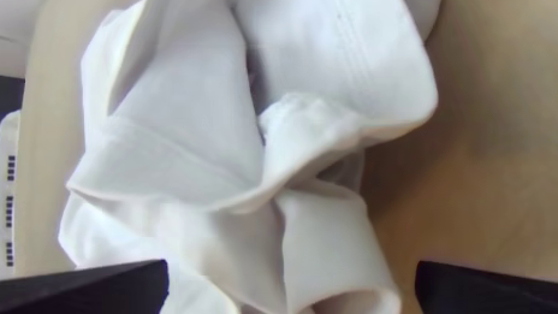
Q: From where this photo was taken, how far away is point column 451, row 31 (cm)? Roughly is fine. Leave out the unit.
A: 14
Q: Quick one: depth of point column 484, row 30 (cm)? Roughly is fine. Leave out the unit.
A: 13
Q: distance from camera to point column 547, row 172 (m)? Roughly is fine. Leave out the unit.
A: 0.11
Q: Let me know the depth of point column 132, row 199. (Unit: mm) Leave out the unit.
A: 108
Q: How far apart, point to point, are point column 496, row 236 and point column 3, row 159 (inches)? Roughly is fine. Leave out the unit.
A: 52
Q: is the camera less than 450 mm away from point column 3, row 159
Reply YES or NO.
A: NO
